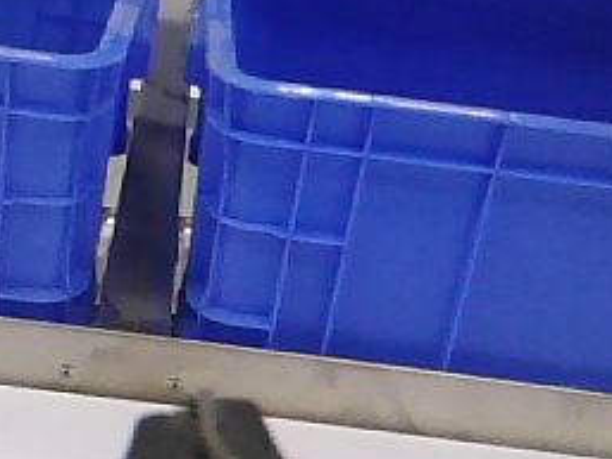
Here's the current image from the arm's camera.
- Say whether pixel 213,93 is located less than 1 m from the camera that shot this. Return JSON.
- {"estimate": true}
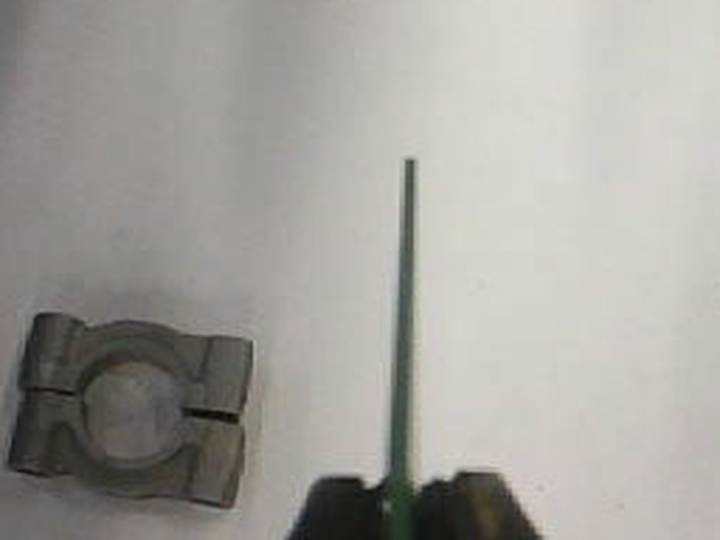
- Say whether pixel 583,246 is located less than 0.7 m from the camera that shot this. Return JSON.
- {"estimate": true}
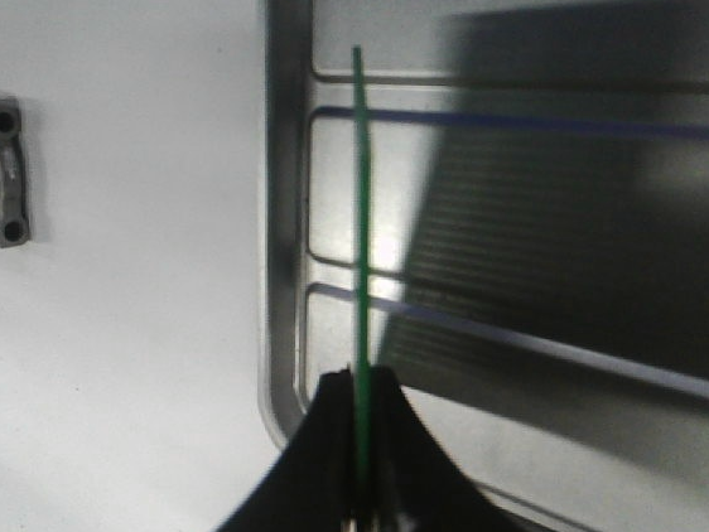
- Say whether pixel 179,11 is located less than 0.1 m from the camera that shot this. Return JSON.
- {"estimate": false}
